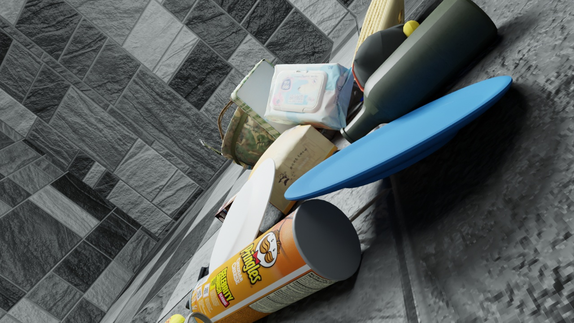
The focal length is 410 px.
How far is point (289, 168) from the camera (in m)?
0.724
